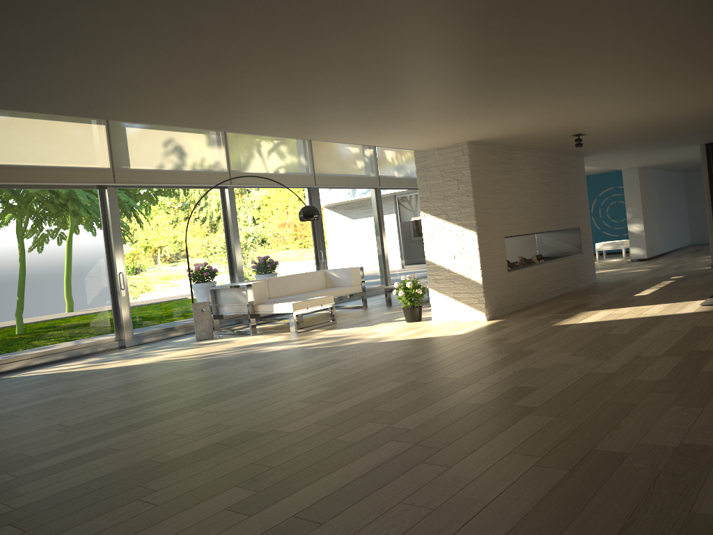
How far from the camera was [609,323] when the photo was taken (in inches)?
223

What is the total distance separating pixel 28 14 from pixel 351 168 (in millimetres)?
9306

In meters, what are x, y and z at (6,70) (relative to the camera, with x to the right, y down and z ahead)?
(-1.63, -0.88, 2.88)

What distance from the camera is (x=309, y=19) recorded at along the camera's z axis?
267 centimetres

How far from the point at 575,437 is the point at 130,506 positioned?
1.93m

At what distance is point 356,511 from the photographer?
2.24 m

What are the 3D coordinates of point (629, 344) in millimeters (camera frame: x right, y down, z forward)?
(2047, 638, 4637)

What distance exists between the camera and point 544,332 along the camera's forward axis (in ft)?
18.3

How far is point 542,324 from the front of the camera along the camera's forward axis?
6.06 meters

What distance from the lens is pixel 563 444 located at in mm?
2682

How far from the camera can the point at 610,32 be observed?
131 inches

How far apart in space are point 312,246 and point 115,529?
27.5 ft

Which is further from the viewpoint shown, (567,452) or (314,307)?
(314,307)

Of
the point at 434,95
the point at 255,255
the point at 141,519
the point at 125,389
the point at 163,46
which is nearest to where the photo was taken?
the point at 141,519

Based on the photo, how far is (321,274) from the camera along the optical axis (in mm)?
9685

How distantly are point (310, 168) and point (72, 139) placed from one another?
4.16 metres

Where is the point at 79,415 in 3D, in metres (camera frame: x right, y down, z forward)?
(-1.94, 1.09, 4.32)

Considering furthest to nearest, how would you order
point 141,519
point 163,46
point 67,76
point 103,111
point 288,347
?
point 288,347
point 103,111
point 67,76
point 163,46
point 141,519

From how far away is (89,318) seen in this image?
25.1 ft

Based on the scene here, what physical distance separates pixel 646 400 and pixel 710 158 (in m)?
7.90

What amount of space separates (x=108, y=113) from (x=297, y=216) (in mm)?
6594

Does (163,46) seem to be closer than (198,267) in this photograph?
Yes

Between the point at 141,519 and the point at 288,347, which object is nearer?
the point at 141,519
